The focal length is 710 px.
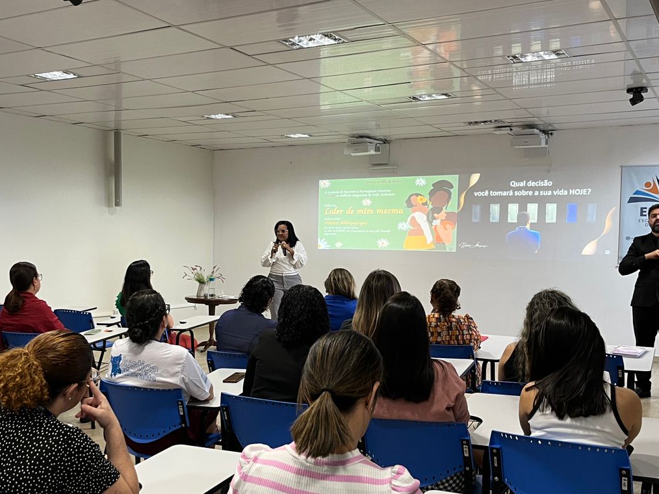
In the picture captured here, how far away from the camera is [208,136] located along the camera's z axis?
31.6ft

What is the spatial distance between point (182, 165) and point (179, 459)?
863cm

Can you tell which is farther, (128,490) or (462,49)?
(462,49)

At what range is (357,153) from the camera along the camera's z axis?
9995 mm

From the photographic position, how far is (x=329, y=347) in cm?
166

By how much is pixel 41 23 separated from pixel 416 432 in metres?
3.30

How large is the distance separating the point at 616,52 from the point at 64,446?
15.4 ft

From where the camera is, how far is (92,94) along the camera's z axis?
6592mm

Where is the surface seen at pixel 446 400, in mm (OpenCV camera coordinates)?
(447, 594, 2791)

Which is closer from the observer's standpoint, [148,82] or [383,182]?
[148,82]

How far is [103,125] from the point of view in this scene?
8626 mm

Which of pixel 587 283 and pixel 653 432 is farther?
pixel 587 283

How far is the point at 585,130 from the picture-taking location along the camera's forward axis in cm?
923

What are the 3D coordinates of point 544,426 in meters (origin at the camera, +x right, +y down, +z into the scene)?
(0.78, 0.66, 2.70)

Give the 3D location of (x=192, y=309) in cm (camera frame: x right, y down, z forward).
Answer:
(-209, 96, 1070)

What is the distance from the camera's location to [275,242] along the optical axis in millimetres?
8859

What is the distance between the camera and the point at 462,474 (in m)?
2.70

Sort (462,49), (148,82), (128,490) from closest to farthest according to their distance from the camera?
(128,490), (462,49), (148,82)

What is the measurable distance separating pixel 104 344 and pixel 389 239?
5466mm

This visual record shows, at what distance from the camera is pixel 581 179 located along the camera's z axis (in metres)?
9.27

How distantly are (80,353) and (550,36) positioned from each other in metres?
3.86

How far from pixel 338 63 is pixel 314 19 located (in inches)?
45.4

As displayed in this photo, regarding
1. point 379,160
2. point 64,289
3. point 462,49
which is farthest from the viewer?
point 379,160
